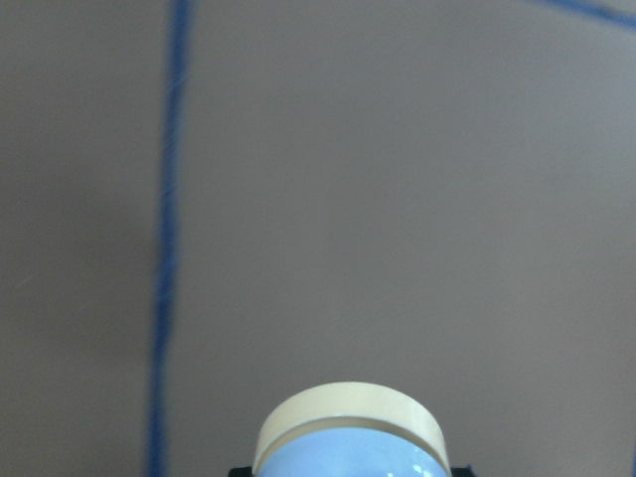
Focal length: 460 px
The surface at (412, 192) and the surface at (381, 402) are 16 cm apart.
Seen from the camera, the surface at (472, 138) lies further off than the surface at (2, 158) by about 10 cm.
The photo places the surface at (454, 344) at a depth of 30 cm.
From the camera's viewpoint, the closer of the surface at (381, 402) and the surface at (455, 458) is the surface at (381, 402).
